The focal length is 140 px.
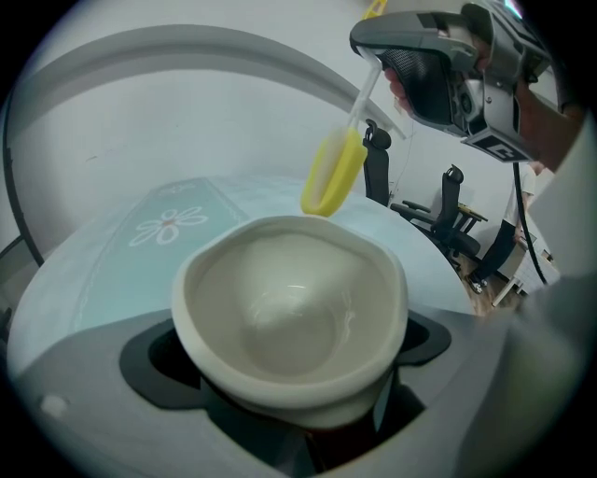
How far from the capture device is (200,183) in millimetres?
520

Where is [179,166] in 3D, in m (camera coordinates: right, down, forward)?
(-0.626, -0.363, 0.561)

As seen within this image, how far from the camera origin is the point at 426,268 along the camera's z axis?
0.171m

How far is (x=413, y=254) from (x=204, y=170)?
0.937 m

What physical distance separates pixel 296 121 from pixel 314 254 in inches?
43.33

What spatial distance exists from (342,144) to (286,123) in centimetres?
98.9

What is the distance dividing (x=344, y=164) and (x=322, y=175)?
0.073 feet

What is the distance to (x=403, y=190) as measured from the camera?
2.184 meters

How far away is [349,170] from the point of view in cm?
11.4

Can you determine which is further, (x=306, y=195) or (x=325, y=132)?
(x=325, y=132)

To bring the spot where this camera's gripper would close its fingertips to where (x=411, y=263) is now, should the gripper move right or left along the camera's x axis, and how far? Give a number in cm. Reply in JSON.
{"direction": "right", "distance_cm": 16.3}

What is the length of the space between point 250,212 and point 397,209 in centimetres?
73.1

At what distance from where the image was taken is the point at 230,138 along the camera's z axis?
2.173 feet

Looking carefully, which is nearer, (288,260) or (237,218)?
(288,260)

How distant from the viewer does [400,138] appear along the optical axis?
5.861 ft

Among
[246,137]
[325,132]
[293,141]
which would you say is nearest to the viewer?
[246,137]

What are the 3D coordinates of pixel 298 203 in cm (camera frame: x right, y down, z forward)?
(-0.3, -8.1, 34.1)

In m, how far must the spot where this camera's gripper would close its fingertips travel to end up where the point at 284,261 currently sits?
0.039

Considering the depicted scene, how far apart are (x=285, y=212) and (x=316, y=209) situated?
0.549ft

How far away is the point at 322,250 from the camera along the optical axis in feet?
0.388

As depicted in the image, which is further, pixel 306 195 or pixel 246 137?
pixel 246 137

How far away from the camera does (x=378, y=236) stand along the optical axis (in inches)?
9.33

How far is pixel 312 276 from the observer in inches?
4.63

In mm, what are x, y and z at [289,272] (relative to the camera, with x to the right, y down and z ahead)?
(-8, 31, 119)

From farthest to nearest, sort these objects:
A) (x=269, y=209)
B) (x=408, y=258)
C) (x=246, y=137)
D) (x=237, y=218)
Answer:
(x=246, y=137), (x=269, y=209), (x=237, y=218), (x=408, y=258)

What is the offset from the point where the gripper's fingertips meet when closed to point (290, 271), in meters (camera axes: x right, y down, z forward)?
(-0.015, -0.023, 0.009)
